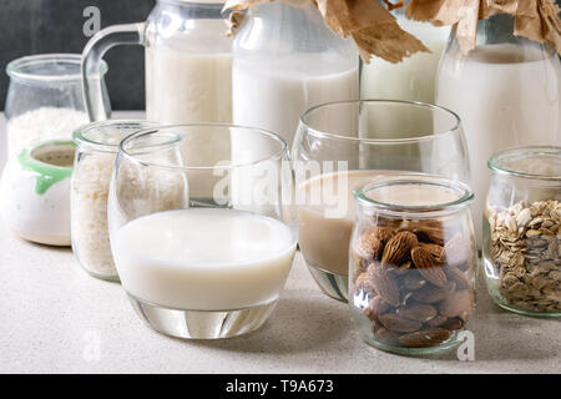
Which sits further from the lens, the glass jar of almonds at pixel (413, 263) or the spot at pixel (207, 99)?
the spot at pixel (207, 99)
Calculate the distance from the glass jar of shredded coconut at pixel (96, 192) to the glass jar of almonds at pixel (413, 263).
~220 mm
What's the z-distance of the glass jar of shredded coconut at pixel (96, 192) from the camera?
~930 mm
Distance of the drinking glass at pixel (203, 228) relative to the spot at pixel (101, 326)?
~92 mm
Tell me the distance from the camera to the spot at pixel (101, 326).
~884 mm
How far off is the drinking glass at pixel (203, 228) from whoever took this picture?
~851 mm
Camera-to-spot at pixel (441, 331) range?
~839 mm
